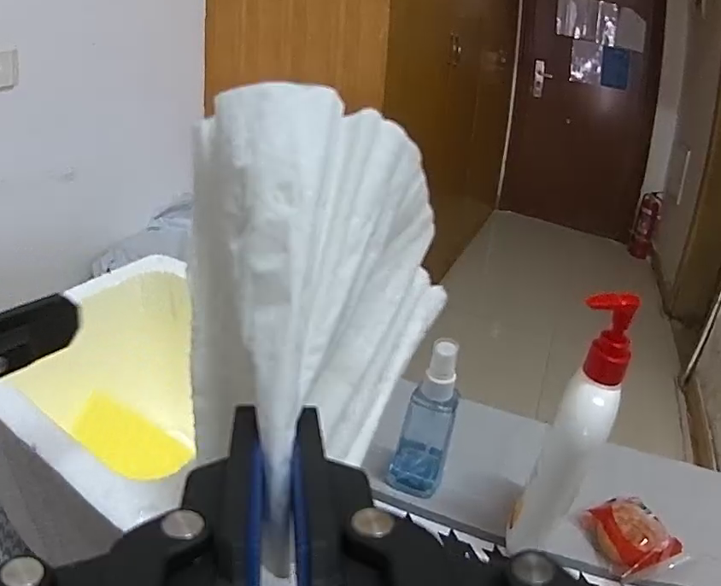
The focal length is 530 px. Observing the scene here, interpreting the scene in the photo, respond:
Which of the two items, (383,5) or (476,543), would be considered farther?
(383,5)

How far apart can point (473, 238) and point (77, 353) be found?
300.4 centimetres

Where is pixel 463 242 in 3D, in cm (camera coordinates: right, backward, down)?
(57.6, -287.3, -27.8)

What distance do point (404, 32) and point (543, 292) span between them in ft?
5.402

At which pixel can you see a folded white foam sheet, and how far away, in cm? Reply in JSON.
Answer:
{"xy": [308, 260], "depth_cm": 11.2}

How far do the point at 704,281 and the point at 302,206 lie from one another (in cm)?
286.1

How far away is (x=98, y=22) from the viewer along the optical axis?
1045mm

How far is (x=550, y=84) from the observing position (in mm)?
3275

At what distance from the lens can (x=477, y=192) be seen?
9.617ft

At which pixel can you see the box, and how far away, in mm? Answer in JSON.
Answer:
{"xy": [120, 337], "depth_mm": 321}

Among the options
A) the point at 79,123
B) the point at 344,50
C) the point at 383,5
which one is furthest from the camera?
the point at 344,50

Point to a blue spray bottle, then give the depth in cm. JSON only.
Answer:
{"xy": [428, 431], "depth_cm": 36.9}

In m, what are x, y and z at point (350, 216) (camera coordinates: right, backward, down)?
(-0.002, -0.126, -0.018)

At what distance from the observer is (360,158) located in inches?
5.04

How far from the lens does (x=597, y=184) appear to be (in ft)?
11.161

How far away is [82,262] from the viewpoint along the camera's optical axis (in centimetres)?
124.1

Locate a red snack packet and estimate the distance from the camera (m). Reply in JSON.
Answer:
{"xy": [629, 534], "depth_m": 0.333}

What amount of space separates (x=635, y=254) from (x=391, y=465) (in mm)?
3434

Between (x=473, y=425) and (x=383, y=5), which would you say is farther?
(x=383, y=5)

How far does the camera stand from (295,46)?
1325 mm

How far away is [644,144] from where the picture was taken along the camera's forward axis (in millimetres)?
3149
